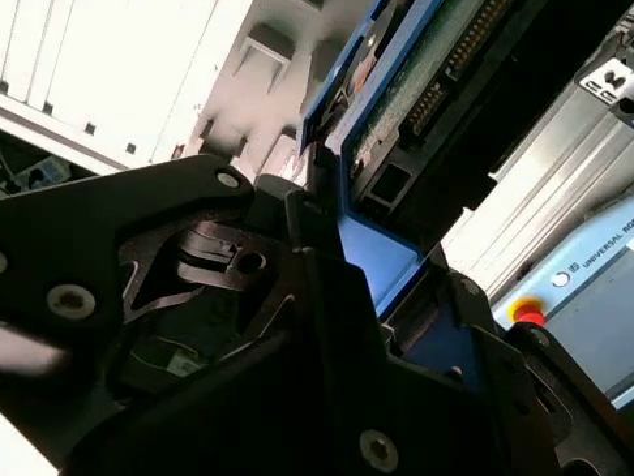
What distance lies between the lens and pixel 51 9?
424mm

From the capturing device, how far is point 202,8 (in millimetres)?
421

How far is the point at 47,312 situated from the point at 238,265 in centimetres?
5.2

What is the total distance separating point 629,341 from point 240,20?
0.521 meters

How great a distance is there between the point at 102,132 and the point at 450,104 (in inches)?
16.94

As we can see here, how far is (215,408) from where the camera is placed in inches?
2.69

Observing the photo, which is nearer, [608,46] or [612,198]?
[608,46]

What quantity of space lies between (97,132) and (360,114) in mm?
393

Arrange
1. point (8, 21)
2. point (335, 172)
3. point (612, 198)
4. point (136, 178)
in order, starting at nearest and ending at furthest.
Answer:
point (136, 178) → point (335, 172) → point (8, 21) → point (612, 198)

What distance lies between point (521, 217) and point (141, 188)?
0.485 m

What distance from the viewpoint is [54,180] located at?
4.658ft

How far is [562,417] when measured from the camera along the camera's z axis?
108 mm

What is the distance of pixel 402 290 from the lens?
0.453 ft

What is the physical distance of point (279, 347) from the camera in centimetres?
8.3

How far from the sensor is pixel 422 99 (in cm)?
12.5

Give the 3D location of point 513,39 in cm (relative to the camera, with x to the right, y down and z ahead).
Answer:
(4.3, -4.3, 11.2)

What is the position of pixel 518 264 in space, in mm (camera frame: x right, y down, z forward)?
(215, 28, 546)

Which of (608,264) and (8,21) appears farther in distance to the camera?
(608,264)

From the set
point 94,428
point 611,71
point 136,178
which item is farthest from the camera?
point 611,71

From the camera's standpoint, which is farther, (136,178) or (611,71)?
(611,71)

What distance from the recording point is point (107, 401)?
0.227 feet

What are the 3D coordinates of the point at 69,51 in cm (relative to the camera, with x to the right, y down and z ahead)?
(-21.2, -16.0, 44.1)

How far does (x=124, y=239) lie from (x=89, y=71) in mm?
428
